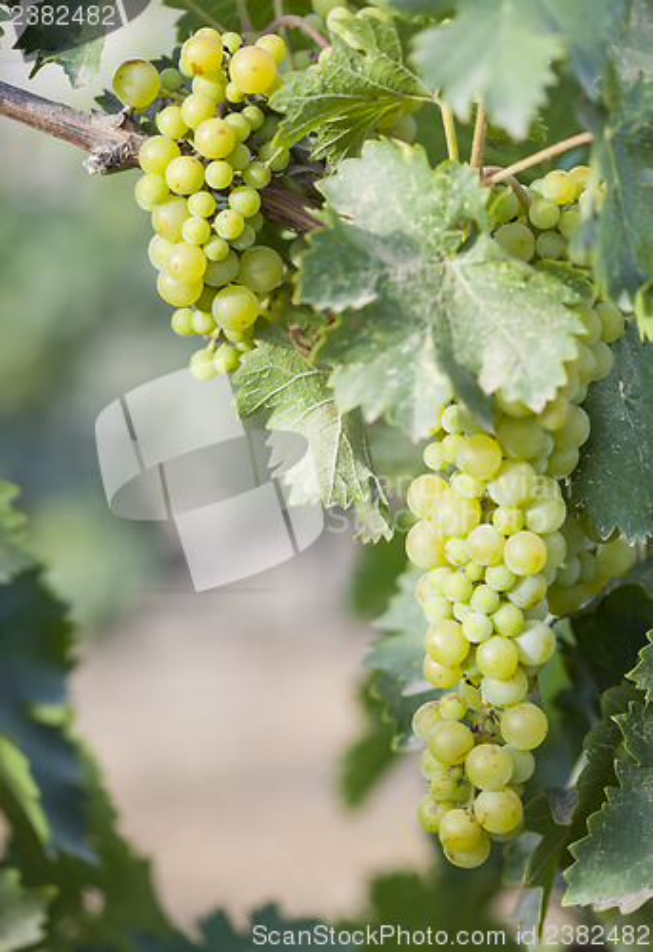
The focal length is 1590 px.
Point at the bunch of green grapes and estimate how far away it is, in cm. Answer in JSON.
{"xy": [503, 591], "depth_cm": 54.9}
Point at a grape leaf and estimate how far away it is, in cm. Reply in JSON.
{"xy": [427, 294], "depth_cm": 50.7}
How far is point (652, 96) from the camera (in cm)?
49.6
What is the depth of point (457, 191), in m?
0.50
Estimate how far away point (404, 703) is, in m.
0.70
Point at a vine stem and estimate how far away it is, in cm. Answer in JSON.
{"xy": [541, 157], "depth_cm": 53.1}
